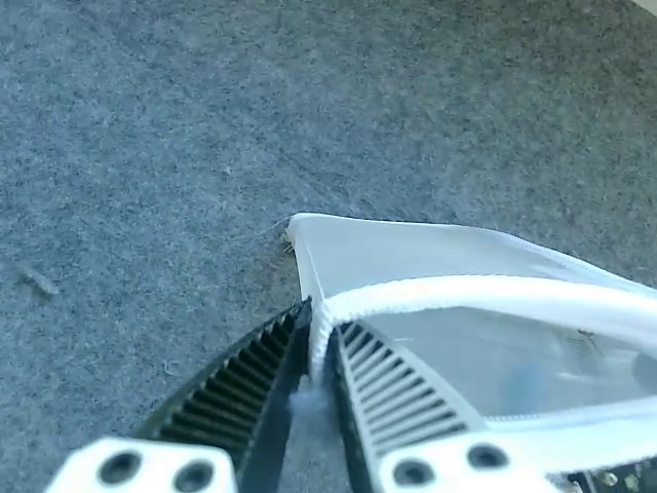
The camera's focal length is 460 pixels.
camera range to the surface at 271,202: 30 cm.
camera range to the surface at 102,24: 32 cm.
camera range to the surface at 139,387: 27 cm.
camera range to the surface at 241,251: 29 cm.
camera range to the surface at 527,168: 33 cm.
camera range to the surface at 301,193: 31 cm.
